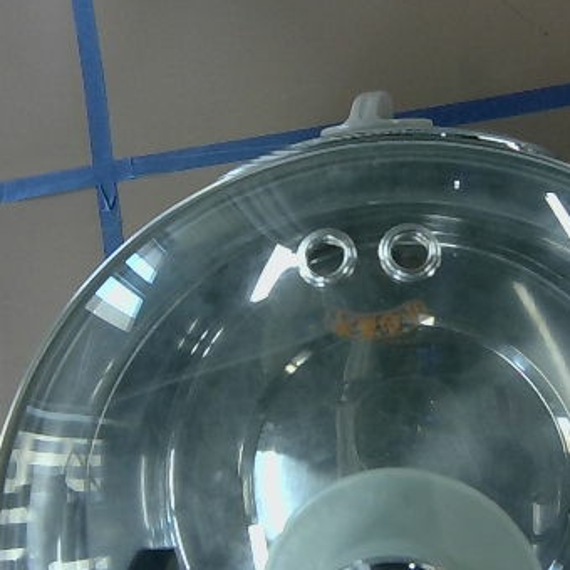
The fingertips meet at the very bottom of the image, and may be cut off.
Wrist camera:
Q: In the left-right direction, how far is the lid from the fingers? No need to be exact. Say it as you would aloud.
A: right: fifteen millimetres
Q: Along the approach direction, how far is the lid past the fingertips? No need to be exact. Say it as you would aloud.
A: eighty-nine millimetres
